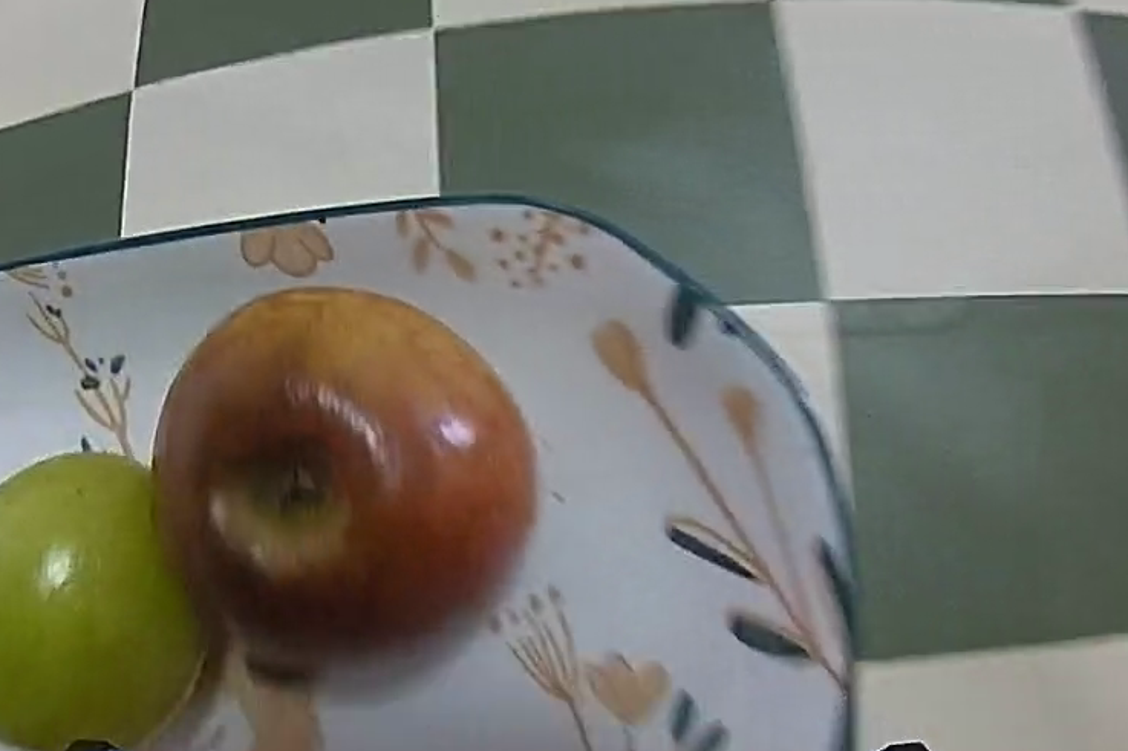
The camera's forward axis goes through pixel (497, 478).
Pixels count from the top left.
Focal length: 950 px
<question>Along the camera axes (x right, y down, z forward), how far is the red apple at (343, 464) from the camera in each direction? Give signed values in mm.</question>
<answer>-22, -4, 135</answer>
